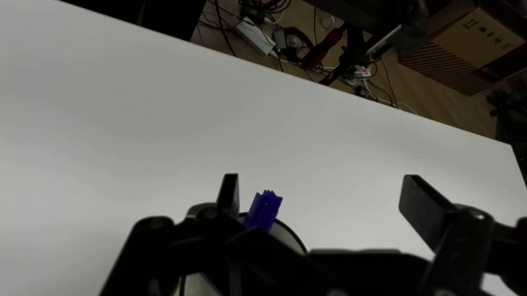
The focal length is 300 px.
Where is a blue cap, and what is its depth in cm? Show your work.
Location: (263, 209)
Edge pixels: (251, 205), (275, 217)
Size in the image = sqrt((275 - 251)^2 + (217 - 205)^2) = 27 px
Physical size ≈ 1.7 cm
Distance from the camera = focal length * physical size / size in the image = 300 * 1.7 / 27 = 18.9 cm
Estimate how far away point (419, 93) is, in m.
1.999
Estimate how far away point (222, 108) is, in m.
0.329
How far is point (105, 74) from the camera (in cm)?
28.1
